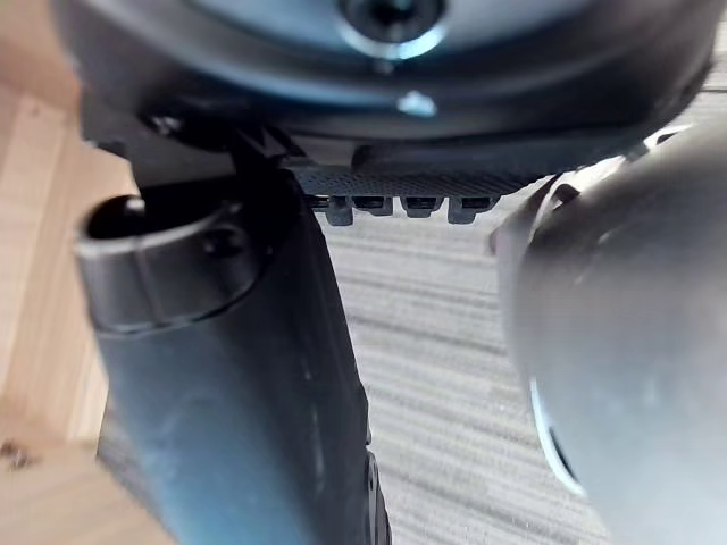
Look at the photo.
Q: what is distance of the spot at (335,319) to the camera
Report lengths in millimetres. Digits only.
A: 68
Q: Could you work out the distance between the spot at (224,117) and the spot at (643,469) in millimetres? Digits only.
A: 107
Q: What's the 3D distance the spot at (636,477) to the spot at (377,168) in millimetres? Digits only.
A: 88
